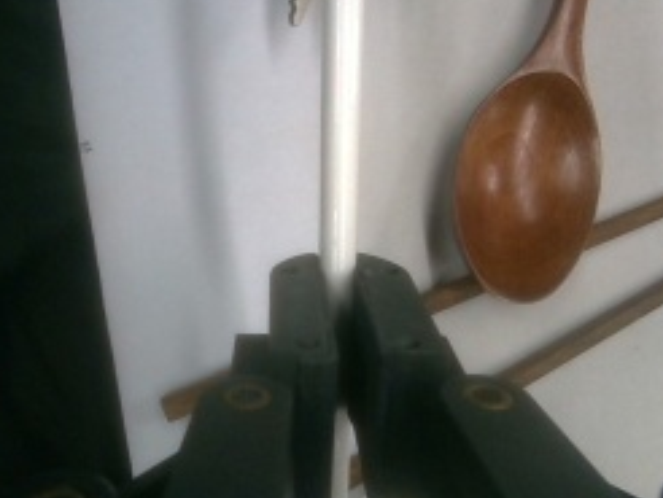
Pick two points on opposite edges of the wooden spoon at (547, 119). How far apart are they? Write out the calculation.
Real span ≈ 3.3 cm
Edges: (470, 119), (594, 119)
Span in pixels = 594 - 470 = 124 px
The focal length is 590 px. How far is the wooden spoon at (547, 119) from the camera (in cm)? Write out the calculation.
Depth = focal length × real span / span in pixels = 590 × 3.3 / 124 = 15.7 cm
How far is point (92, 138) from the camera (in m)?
0.157
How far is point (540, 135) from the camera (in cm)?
15.1
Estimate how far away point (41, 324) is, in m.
0.195
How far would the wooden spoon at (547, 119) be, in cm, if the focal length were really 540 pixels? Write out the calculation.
Depth = focal length × real span / span in pixels = 540 × 3.3 / 124 = 14.4 cm
